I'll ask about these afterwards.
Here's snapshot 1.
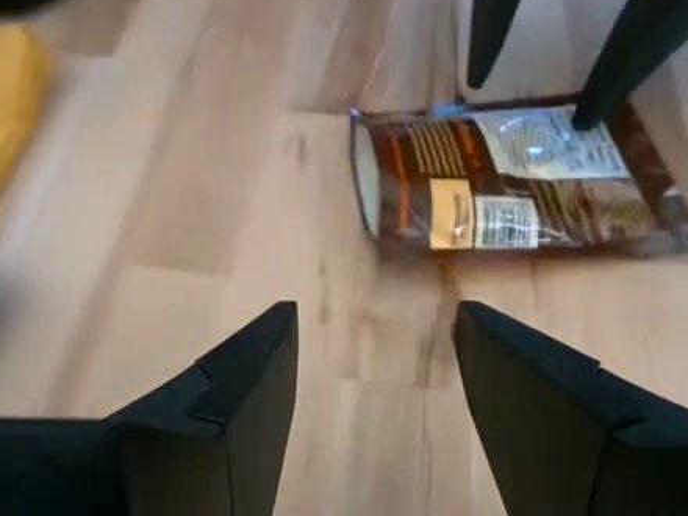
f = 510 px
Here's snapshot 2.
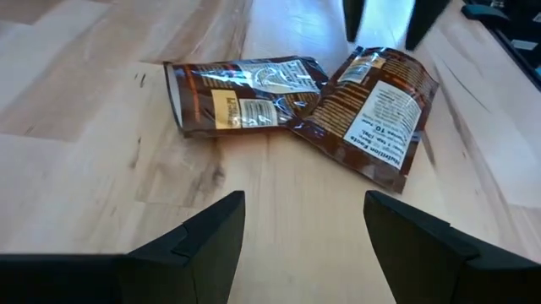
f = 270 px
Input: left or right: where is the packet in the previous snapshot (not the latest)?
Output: right
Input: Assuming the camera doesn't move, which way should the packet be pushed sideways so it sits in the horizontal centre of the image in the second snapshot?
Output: left
